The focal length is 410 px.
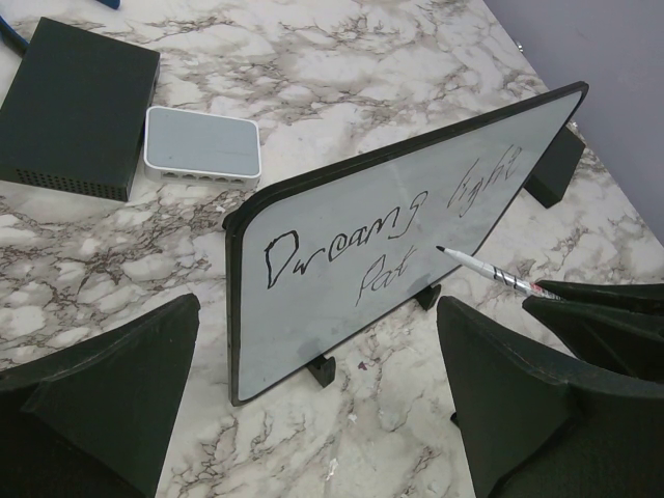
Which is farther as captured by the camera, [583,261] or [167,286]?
[583,261]

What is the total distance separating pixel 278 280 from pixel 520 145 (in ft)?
0.656

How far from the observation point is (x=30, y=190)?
323 millimetres

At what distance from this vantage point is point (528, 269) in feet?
1.676

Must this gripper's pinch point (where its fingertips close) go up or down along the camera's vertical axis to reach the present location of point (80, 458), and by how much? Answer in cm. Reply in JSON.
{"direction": "down", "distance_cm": 2.1}

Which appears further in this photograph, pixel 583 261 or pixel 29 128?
pixel 583 261

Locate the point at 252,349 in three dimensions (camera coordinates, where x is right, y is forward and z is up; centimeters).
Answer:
(-4.9, 24.2, -5.7)

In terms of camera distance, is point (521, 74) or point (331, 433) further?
point (521, 74)

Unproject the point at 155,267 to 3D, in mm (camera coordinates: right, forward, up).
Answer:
(-150, 337, -11)

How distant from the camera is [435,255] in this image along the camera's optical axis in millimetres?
342

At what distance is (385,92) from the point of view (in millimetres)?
539

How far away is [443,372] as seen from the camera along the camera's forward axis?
0.403 m

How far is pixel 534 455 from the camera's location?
78mm

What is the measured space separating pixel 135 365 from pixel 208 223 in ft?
0.925

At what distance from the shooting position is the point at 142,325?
11.0 cm

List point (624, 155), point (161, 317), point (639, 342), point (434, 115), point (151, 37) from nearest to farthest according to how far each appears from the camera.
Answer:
point (161, 317) → point (639, 342) → point (151, 37) → point (434, 115) → point (624, 155)

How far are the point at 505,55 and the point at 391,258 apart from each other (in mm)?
609

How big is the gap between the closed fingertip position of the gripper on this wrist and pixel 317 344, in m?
0.173

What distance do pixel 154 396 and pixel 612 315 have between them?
0.259 m

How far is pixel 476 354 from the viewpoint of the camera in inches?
4.28

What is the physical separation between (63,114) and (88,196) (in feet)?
0.227

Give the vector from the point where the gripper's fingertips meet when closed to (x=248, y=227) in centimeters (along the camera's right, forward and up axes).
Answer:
(-2.7, 0.9, 2.9)

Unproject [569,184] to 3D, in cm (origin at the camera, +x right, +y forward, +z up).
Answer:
(33.5, 57.8, 10.0)

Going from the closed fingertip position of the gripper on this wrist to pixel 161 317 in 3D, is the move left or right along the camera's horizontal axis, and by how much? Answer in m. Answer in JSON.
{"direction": "left", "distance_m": 0.044}

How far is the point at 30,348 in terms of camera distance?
282 millimetres

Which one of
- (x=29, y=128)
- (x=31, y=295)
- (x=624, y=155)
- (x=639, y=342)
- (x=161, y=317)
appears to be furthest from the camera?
(x=624, y=155)

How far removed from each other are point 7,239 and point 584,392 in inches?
14.76
